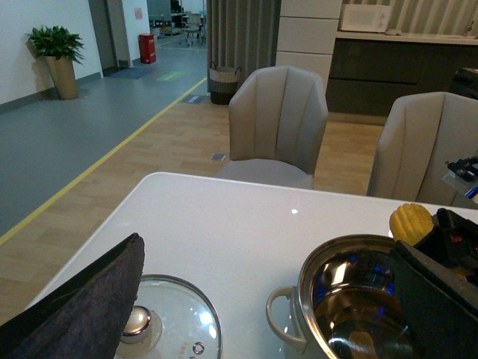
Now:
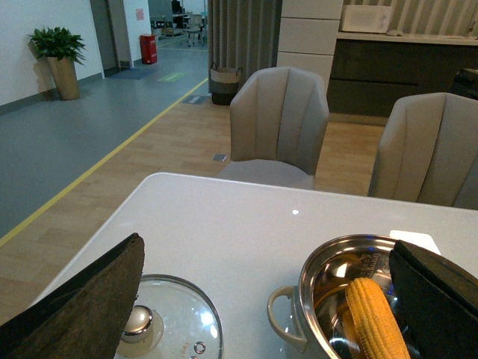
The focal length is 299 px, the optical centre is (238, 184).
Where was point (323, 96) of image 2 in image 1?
[322, 96]
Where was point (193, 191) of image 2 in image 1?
[191, 190]
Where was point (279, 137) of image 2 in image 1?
[278, 137]
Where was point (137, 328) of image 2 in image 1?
[135, 329]
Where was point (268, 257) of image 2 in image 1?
[267, 257]
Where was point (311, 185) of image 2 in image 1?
[310, 185]
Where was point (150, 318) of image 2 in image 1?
[148, 319]
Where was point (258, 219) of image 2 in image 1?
[257, 219]
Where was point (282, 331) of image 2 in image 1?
[281, 332]
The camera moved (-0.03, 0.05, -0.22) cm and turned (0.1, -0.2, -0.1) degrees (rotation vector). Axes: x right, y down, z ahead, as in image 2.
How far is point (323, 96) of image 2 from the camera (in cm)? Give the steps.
Same point in image 1: (322, 96)
Lens distortion: small
Corrected for the turn = (322, 96) rotated by (-0.1, 0.2, 0.1) degrees = (323, 97)
Disparity in y = 97 - 96 = 1 px, too small to triangulate
Estimated depth ≈ 121.7 cm
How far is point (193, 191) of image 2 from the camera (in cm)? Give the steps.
Same point in image 1: (191, 190)
Lens distortion: small
Corrected for the turn = (191, 190) rotated by (-0.1, 0.2, 0.1) degrees = (192, 190)
Disparity in x = 192 - 193 = -1 px, too small to triangulate
Estimated depth ≈ 79.9 cm
